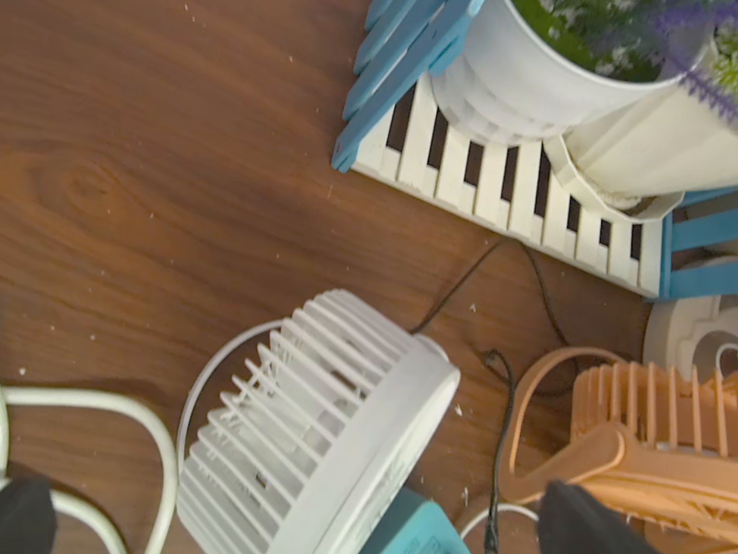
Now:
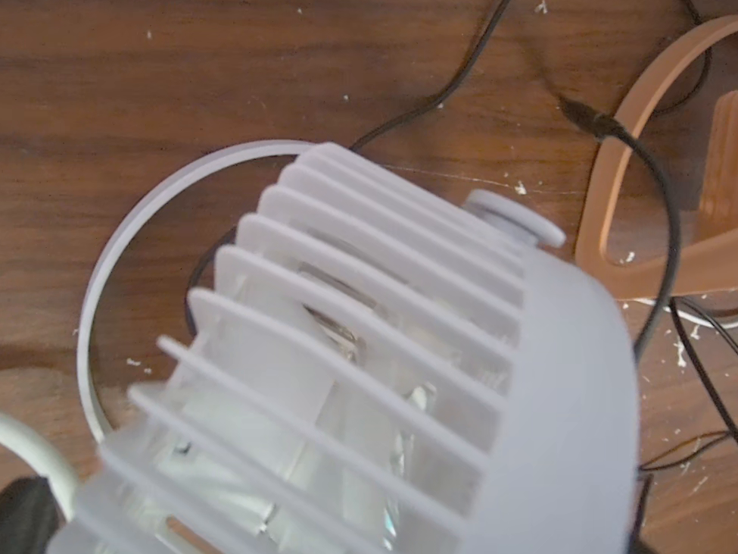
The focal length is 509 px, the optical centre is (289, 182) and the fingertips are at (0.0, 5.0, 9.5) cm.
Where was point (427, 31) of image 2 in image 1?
[407, 298]
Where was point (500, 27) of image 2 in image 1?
[446, 308]
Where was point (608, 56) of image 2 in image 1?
[513, 347]
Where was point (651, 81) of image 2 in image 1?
[538, 367]
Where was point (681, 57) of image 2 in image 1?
[554, 357]
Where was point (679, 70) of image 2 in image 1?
[553, 363]
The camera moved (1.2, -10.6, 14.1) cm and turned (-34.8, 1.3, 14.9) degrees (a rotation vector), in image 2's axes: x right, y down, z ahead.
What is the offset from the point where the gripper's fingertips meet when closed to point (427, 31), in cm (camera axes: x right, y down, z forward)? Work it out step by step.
Same point in image 1: (407, 298)
Lens distortion: small, but non-square pixels can throw off triangulation
Estimated depth: about 19.1 cm
Right of the camera: about 5.2 cm
Down from the camera: about -5.3 cm
From the fingertips = (right, down, depth) - fingertips = (5.2, -5.3, 19.1) - (0.0, 5.0, 9.5) = (5.2, -10.3, 9.6) cm
Between the fingers? no
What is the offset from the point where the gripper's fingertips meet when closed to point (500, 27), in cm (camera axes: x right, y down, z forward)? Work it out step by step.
Same point in image 1: (446, 308)
Lens distortion: small, but non-square pixels can throw off triangulation
Estimated depth: about 19.3 cm
Right of the camera: about 8.0 cm
Down from the camera: about -5.5 cm
From the fingertips = (right, down, depth) - fingertips = (8.0, -5.5, 19.3) - (0.0, 5.0, 9.5) = (8.0, -10.5, 9.8) cm
Between the fingers? no
